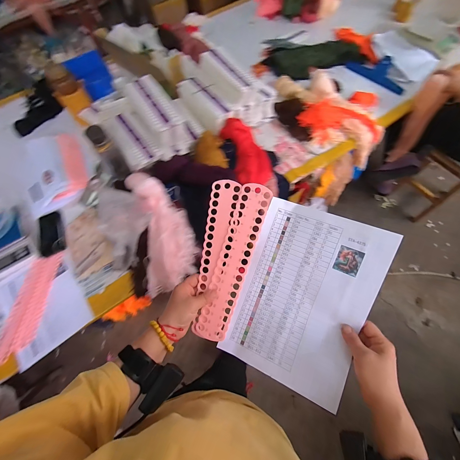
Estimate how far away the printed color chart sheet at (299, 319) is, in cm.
39.8
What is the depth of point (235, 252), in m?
0.419
